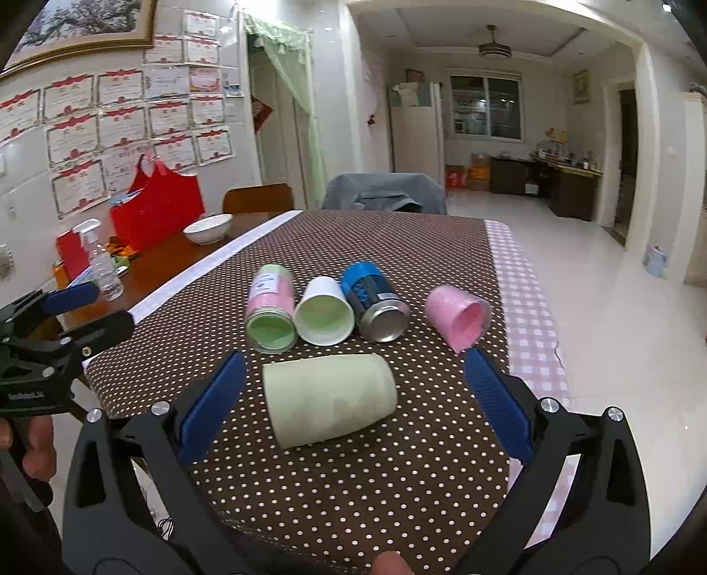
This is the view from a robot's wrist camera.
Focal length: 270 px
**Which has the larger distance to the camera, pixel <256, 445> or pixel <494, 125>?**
pixel <494, 125>

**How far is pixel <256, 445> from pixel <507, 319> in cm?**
35.7 cm

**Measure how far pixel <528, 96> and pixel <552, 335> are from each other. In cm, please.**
520.0 cm

